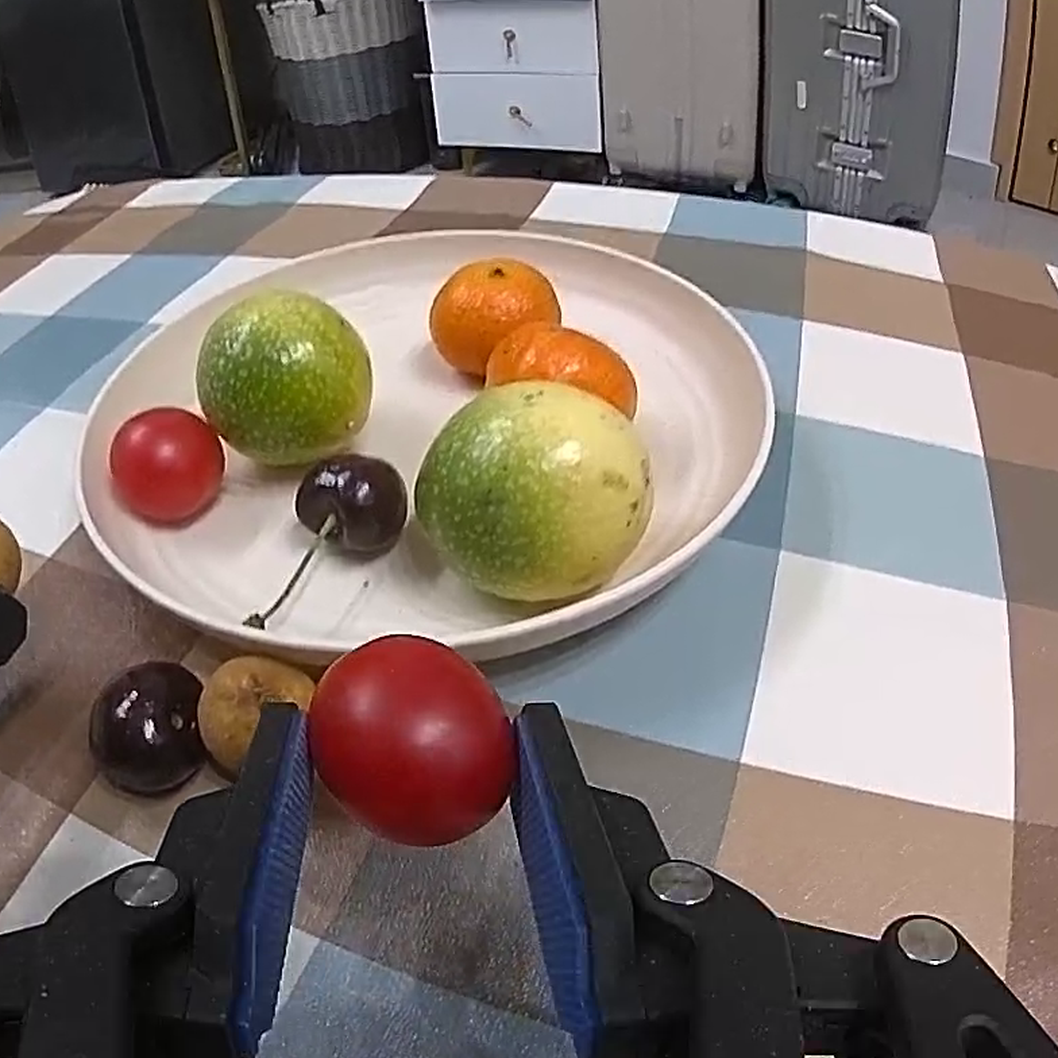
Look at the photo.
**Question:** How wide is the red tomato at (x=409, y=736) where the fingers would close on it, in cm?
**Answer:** About 3.2 cm, judging by the image.

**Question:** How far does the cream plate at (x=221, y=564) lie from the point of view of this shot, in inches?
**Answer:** I'd estimate 8.5 in.

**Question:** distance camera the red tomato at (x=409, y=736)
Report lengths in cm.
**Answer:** It's about 11.0 cm away.

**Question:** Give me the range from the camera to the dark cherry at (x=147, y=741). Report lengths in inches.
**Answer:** About 6.2 in from the camera.

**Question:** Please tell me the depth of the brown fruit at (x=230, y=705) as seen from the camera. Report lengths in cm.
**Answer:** Somewhere near 15.8 cm.

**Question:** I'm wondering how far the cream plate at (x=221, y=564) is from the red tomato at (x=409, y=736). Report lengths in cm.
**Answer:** Estimated: 11.7 cm.

